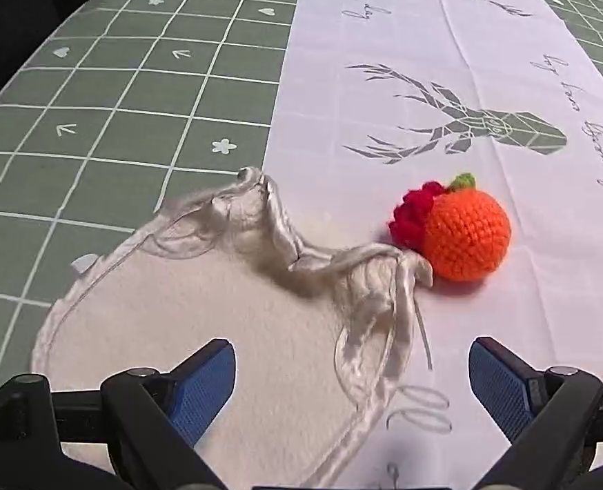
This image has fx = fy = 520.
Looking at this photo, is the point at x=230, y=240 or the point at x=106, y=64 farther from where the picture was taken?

The point at x=106, y=64 is more distant.

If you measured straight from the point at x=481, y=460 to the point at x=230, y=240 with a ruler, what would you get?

Looks like 13.7 cm.

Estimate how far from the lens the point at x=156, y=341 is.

Estimated at 19.2 cm.

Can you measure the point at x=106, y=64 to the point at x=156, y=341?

It comes to 23.0 cm.

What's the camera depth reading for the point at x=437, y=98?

It's 33.9 cm away.

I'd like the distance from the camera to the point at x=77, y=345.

Around 18.3 cm.

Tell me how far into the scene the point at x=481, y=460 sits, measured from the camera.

Approximately 17.9 cm.

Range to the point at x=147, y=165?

Looks like 26.8 cm.

